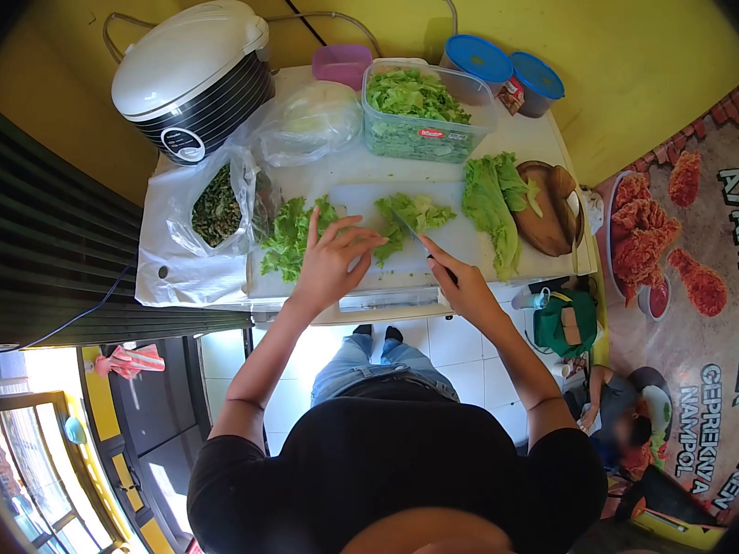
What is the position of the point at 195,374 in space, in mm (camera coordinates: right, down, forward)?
(-843, 476, 1126)

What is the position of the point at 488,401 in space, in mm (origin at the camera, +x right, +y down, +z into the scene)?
(622, 654, 1297)

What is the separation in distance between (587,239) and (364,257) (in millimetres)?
481

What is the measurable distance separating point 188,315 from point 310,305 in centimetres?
60.2

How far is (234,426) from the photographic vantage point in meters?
0.29

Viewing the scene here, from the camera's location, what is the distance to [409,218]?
43.1 centimetres

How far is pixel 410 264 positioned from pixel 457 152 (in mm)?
206

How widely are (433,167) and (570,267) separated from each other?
330 millimetres

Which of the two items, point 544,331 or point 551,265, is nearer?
point 551,265

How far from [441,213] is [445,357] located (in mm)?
1045

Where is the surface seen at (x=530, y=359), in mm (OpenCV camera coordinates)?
(227, 118, 344)

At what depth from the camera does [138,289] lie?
1.281ft

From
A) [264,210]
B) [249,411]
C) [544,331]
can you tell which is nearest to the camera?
[249,411]

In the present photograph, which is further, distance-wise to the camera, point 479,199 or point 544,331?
point 544,331

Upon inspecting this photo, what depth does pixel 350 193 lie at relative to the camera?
0.45 m

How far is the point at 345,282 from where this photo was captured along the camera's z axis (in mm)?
367

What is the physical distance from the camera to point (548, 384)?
341 mm

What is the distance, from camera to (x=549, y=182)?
17.65 inches

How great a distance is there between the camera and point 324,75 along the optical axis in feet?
1.58

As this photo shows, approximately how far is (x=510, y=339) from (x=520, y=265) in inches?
6.40

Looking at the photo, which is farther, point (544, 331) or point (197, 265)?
point (544, 331)

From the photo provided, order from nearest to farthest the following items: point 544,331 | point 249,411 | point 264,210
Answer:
point 249,411, point 264,210, point 544,331

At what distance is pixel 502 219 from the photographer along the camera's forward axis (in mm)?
437
